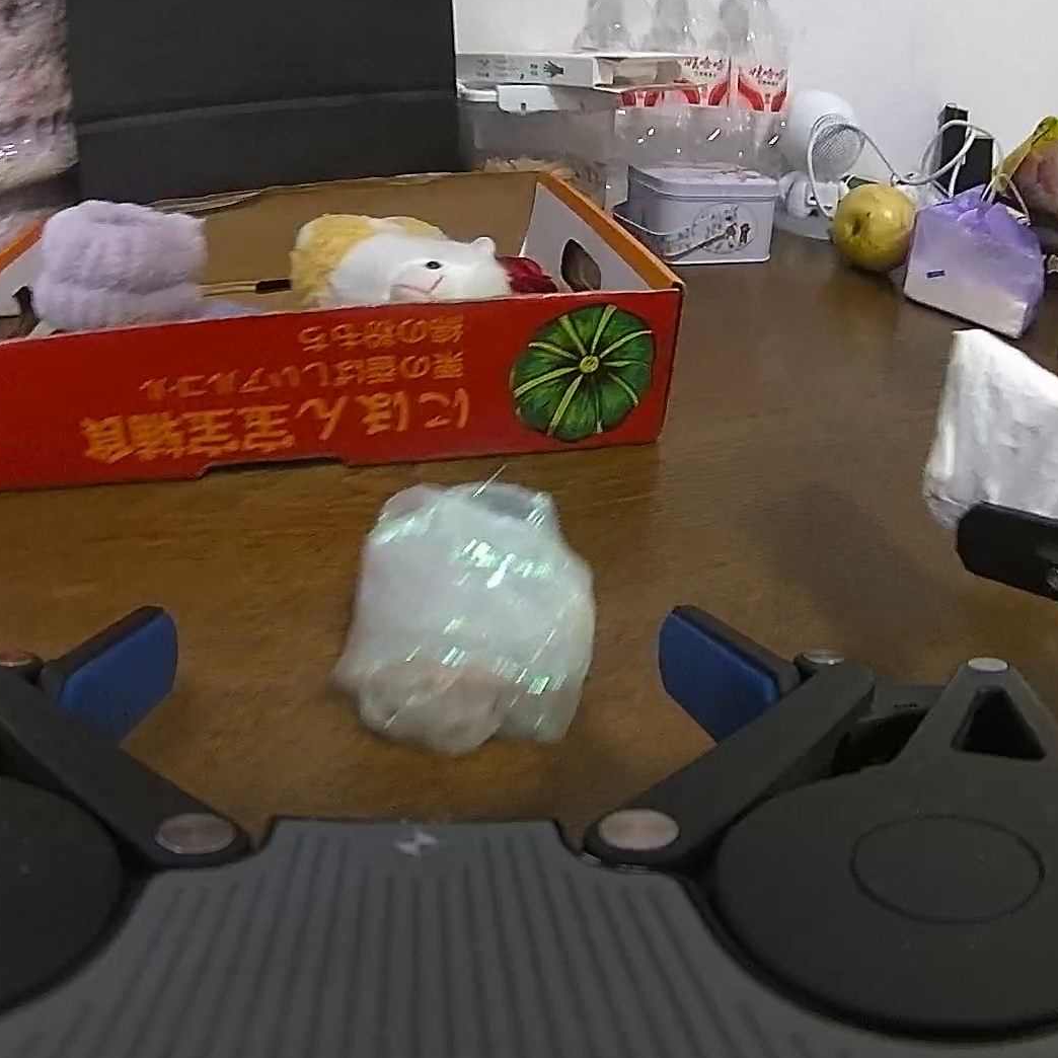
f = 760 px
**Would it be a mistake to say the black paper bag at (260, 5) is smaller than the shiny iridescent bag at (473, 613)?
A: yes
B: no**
A: yes

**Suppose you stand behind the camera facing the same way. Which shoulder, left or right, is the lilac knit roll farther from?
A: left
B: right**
B: right

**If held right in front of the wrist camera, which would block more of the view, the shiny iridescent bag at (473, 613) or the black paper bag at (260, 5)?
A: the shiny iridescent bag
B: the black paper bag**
B: the black paper bag

